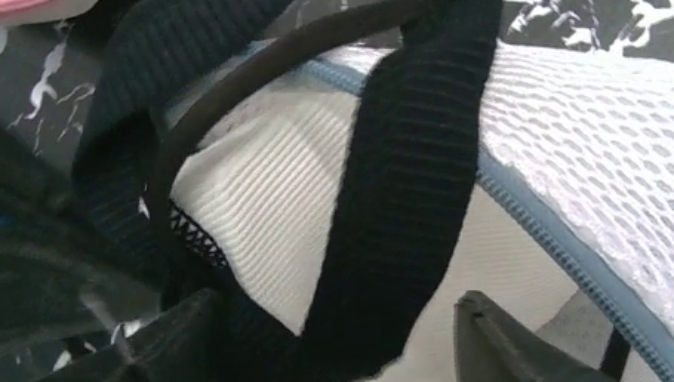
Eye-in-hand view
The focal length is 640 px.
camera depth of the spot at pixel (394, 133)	10.7 centimetres
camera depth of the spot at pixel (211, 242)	12.5 centimetres
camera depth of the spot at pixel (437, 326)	21.2 centimetres
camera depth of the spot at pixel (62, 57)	28.6 centimetres
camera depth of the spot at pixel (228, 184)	12.1 centimetres
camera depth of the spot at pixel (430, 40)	10.8 centimetres
